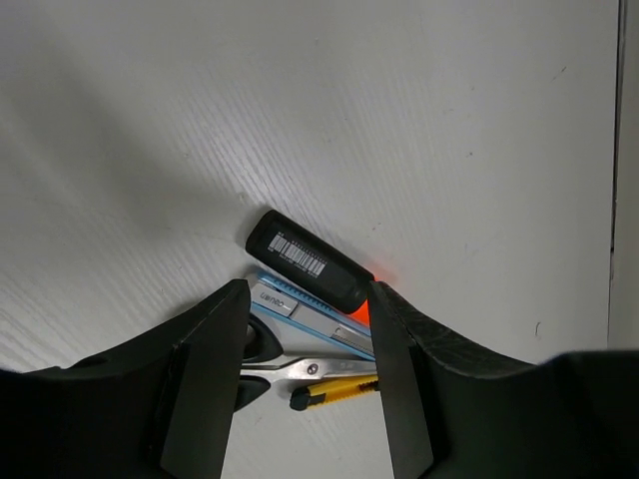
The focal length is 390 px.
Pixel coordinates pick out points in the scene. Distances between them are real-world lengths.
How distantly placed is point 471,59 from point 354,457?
0.279 m

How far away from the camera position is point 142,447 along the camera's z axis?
6.5cm

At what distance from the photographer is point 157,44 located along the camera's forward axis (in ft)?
0.468

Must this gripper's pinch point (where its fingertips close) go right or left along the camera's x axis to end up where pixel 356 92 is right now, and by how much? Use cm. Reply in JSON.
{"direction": "right", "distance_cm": 2.3}

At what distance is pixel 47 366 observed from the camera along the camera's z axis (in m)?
0.159

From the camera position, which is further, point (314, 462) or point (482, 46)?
point (314, 462)

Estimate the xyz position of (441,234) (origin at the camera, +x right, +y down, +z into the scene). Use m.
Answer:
(0.078, -0.007, 0.255)

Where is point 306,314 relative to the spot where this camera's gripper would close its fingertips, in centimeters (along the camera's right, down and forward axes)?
(-0.3, 2.0, 5.7)

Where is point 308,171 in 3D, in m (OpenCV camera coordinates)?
(-0.007, -0.036, 0.191)

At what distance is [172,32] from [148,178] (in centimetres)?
5.5

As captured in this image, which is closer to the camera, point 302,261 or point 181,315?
point 181,315

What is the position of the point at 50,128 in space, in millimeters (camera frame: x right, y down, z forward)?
(-95, -41, 135)

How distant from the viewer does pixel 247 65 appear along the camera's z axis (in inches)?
6.33

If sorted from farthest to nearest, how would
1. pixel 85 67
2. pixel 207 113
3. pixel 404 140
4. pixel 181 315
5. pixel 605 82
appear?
pixel 605 82 > pixel 404 140 > pixel 207 113 > pixel 85 67 > pixel 181 315

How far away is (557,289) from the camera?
363 mm

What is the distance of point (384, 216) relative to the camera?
0.740ft

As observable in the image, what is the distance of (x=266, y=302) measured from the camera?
7.60 inches

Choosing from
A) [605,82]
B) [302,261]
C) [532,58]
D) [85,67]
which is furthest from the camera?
[605,82]

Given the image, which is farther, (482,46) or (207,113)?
(482,46)

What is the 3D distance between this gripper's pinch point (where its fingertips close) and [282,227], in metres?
0.042

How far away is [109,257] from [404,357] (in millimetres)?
130

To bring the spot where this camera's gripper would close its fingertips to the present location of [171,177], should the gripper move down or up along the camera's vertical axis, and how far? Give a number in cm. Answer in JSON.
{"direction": "up", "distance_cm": 4.4}

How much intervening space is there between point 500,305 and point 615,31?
0.218 metres

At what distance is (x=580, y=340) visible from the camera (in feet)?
1.407

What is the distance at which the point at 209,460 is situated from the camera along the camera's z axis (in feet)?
0.317

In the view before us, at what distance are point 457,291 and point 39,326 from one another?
0.248 metres

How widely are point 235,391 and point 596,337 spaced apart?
1.570 ft
